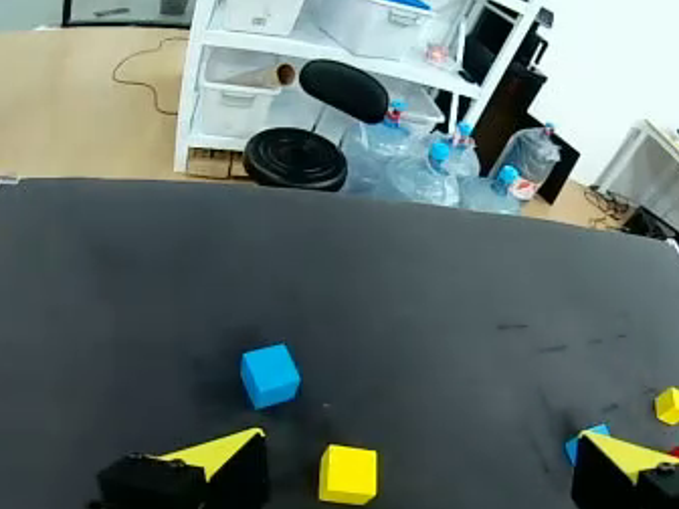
Prompt: Estimate the camera's range to the spot at pixel x=520, y=344.
Response: 389 millimetres.

Prompt: The spot at pixel x=431, y=299 is how far from the spot at pixel x=154, y=423?
Response: 271 millimetres.

Prompt: Identify whichever of the spot at pixel x=352, y=172 and the spot at pixel x=203, y=471 lies farther from the camera.
Response: The spot at pixel x=352, y=172.

